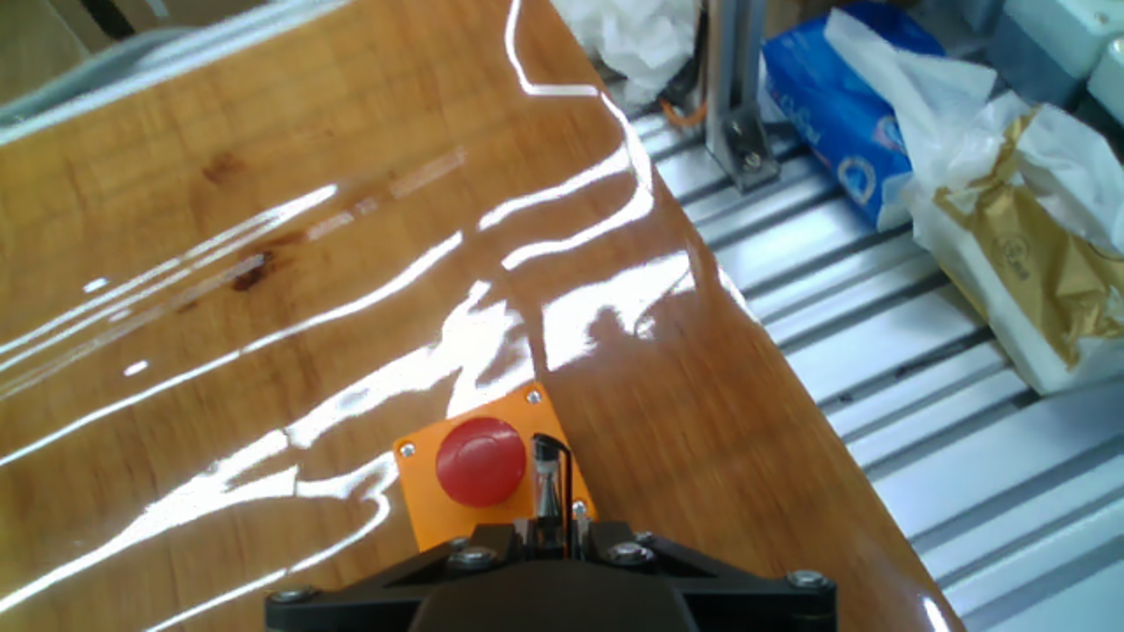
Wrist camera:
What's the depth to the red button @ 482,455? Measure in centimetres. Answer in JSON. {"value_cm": 34.0}
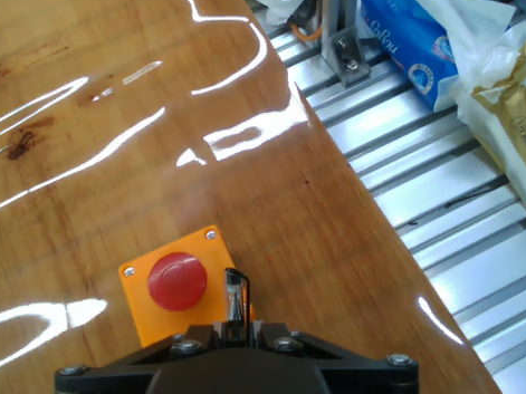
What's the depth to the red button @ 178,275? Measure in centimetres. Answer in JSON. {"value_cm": 33.0}
